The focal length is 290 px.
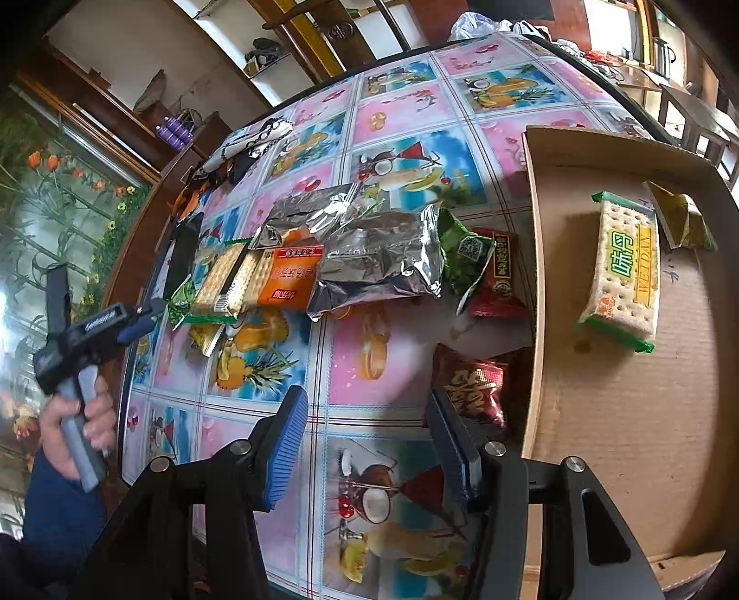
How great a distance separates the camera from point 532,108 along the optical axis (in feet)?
0.74

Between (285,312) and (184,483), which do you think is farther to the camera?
(285,312)

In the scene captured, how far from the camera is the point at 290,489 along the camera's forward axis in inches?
6.73

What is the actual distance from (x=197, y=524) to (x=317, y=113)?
61.9cm

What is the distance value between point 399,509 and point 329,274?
15.2 centimetres

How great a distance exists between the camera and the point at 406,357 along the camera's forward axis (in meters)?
0.18

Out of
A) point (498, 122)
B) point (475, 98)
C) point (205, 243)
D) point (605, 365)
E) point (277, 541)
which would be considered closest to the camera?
point (605, 365)

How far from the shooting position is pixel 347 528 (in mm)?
143

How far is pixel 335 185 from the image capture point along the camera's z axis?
0.953 ft

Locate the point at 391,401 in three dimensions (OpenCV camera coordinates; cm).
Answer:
(1.4, 6.4, 17.2)

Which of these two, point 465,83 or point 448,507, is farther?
point 465,83

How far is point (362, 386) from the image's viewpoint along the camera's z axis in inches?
7.28

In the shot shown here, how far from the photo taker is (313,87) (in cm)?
51.6

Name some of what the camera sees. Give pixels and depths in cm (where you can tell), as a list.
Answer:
- round table [398, 110]: 31.9 cm
- green bag [463, 253]: 15.4 cm
- yellow-green bag [681, 221]
- cardboard box [625, 416]
- orange pack [291, 277]: 22.6 cm
- cracker pack [625, 272]

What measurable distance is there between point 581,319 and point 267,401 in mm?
231

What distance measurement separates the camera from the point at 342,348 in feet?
0.67

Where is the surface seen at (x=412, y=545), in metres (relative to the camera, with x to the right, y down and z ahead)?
(0.027, 0.149, 0.125)

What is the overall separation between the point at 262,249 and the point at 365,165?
0.14 meters
